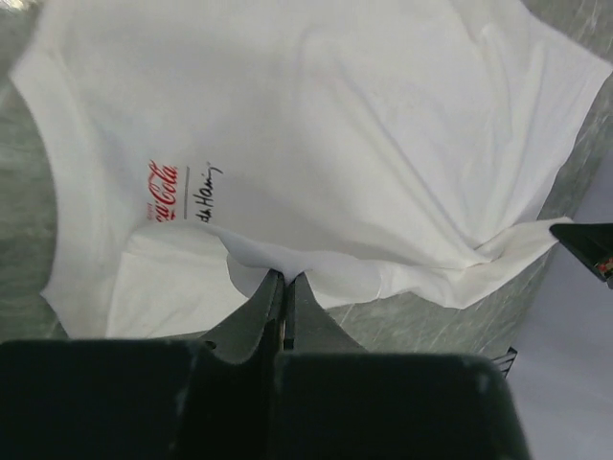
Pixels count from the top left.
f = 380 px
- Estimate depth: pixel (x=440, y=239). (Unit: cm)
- 48 cm
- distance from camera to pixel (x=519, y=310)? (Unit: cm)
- 70 cm
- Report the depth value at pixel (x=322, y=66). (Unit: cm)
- 30 cm
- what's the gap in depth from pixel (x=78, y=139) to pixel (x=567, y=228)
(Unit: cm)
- 24 cm
